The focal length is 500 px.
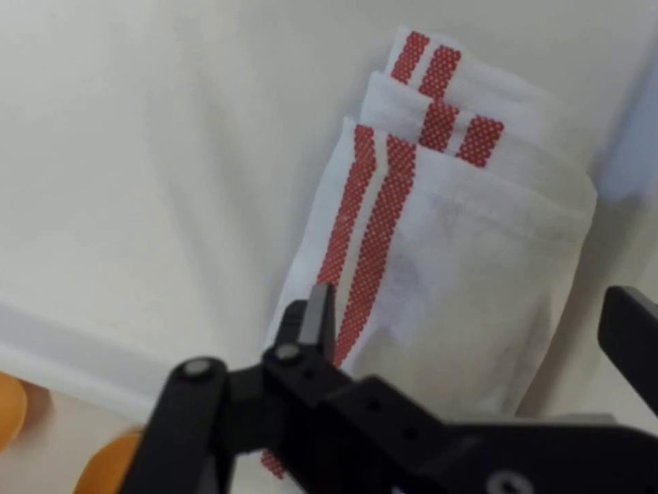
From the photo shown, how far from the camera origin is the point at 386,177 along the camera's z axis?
178 millimetres

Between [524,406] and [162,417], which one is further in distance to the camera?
[524,406]

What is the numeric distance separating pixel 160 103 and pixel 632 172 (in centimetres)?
19.4

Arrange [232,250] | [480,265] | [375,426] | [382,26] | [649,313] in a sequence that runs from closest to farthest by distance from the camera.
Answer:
[375,426]
[649,313]
[480,265]
[382,26]
[232,250]

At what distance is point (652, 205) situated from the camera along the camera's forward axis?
0.613 ft

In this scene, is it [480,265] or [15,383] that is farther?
[15,383]

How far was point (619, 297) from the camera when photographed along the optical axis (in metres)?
0.146

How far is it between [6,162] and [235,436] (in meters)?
0.184

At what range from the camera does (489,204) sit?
0.166m

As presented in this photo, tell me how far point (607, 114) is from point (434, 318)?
0.350 feet

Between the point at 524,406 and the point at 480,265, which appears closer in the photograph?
the point at 480,265

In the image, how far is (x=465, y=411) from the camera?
0.179 meters

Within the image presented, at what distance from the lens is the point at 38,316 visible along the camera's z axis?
9.51 inches

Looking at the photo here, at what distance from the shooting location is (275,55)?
0.204 meters

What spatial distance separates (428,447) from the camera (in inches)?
3.15

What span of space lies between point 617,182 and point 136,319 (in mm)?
215

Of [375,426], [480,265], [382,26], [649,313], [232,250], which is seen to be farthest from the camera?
[232,250]

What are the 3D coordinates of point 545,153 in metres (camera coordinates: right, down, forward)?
(0.073, -0.031, 0.164)

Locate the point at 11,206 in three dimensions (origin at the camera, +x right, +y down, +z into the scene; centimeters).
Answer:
(-13.8, -1.8, 23.4)

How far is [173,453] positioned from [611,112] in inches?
7.54

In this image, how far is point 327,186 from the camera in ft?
0.640

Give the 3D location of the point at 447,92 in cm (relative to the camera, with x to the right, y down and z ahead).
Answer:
(4.2, -5.4, 17.4)

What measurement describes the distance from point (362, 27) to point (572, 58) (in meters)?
0.083
